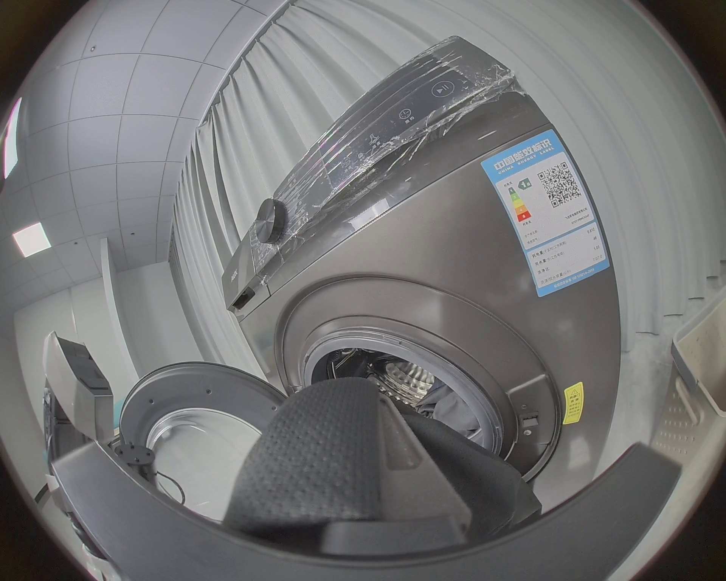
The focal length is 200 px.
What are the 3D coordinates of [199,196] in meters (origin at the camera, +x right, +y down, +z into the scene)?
(-1.431, -0.818, 1.298)

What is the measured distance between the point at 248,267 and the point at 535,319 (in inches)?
15.10

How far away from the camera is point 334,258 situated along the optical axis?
21.1 cm

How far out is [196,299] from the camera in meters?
1.850

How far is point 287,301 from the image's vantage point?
0.918 feet

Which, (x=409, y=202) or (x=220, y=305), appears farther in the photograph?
(x=220, y=305)

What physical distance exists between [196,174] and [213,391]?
200.2 centimetres

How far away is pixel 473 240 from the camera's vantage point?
138 mm

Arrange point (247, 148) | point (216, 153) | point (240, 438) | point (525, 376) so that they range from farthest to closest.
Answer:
point (216, 153), point (247, 148), point (240, 438), point (525, 376)

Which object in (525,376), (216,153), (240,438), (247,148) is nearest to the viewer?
(525,376)

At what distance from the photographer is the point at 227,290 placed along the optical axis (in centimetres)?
39.0

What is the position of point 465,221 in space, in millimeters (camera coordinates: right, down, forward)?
(78, -53, 137)

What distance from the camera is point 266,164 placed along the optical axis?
37.99 inches

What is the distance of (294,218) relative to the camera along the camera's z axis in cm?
21.7

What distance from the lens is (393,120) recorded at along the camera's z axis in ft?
0.437

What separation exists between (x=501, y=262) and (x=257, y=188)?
52.21 inches

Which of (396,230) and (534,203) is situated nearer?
(534,203)

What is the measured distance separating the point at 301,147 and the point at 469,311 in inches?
44.95

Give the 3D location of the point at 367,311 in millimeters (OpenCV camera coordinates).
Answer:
(4, 25, 222)

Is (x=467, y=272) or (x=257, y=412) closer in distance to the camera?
(x=467, y=272)

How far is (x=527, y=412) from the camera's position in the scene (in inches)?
5.75

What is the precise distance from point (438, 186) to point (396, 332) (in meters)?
0.147

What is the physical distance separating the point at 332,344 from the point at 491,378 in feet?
0.632
